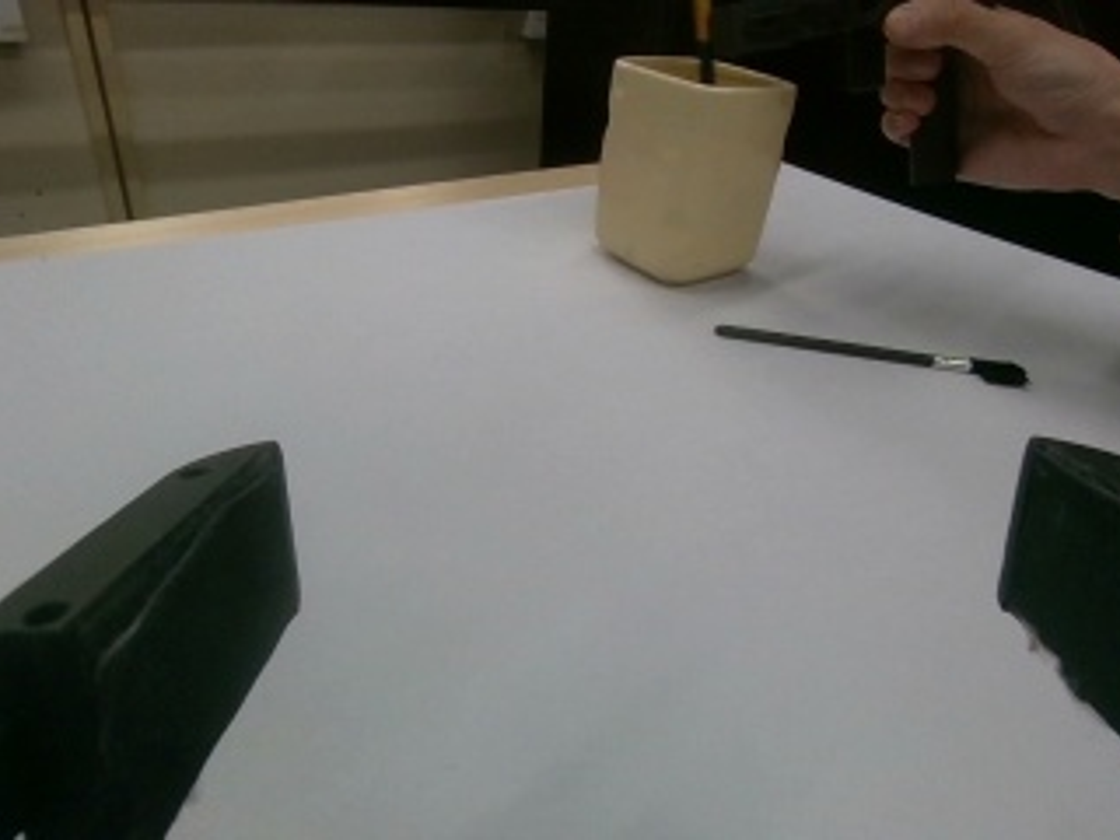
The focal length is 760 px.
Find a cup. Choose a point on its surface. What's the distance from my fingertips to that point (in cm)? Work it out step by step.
Where the fingertips would meet: pixel (641, 464), depth ~ 11.2 cm
Cup: pixel (687, 166), depth ~ 39.6 cm
Ahead = object depth - fingertip depth = 39.6 - 11.2 = 28.4 cm
Right of the fingertips ~ 5.2 cm
Down from the fingertips ~ -13.9 cm
Total distance = sqrt(ahead**2 + right**2 + down**2) = sqrt(28.4**2 + 5.2**2 + (-13.9)**2) = 32.0 cm
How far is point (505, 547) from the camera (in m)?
0.246
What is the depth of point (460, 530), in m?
0.251
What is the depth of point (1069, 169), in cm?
37.3
